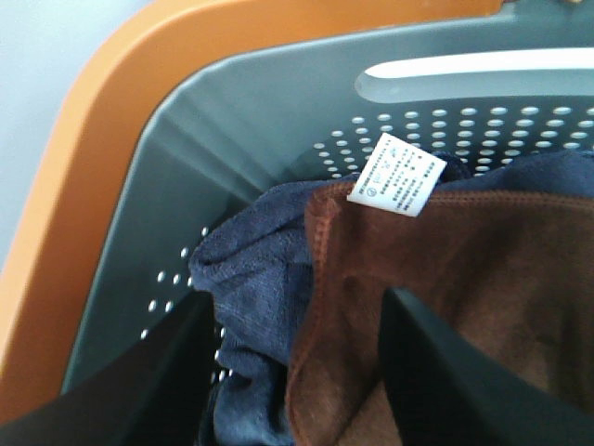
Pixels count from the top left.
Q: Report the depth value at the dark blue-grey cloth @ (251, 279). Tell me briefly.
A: Roughly 18.9cm.
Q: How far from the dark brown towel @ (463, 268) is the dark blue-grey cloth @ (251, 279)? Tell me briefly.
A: roughly 8.4cm
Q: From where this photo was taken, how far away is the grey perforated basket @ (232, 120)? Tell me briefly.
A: Roughly 16.7cm.
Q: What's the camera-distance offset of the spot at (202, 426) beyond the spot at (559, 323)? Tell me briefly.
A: 3.5cm.
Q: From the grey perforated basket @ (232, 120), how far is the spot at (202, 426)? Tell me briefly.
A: Straight line: 12.9cm.
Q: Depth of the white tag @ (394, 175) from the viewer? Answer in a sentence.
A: It's roughly 17.9cm from the lens.
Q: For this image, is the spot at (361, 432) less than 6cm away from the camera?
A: No
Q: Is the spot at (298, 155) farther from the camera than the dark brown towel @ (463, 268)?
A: Yes
